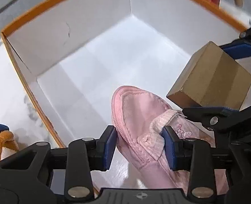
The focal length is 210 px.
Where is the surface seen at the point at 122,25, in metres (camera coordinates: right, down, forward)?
(-0.006, -0.124, 0.329)

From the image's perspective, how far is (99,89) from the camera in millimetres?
277

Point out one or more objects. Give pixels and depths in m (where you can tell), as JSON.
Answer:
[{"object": "shoe", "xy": [140, 117]}, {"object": "empty box", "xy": [89, 49], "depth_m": 0.311}]

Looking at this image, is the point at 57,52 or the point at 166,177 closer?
the point at 166,177

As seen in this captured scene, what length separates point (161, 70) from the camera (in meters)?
0.28

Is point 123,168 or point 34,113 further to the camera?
point 34,113

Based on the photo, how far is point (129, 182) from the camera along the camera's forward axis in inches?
8.69

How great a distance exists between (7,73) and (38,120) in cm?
11.4

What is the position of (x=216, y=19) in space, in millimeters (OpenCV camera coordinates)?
(106, -96, 218)

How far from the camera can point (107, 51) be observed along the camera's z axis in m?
0.31

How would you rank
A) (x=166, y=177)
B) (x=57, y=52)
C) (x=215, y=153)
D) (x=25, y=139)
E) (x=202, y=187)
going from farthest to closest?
1. (x=57, y=52)
2. (x=25, y=139)
3. (x=166, y=177)
4. (x=215, y=153)
5. (x=202, y=187)

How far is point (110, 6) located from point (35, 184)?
29.6 centimetres

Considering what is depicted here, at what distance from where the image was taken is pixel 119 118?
136 millimetres

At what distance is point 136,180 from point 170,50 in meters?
0.19

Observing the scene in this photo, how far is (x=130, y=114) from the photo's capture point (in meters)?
0.14

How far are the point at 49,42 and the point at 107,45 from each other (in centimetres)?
8.9

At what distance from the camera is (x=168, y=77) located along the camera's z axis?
0.28 m

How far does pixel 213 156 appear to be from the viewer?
89 mm
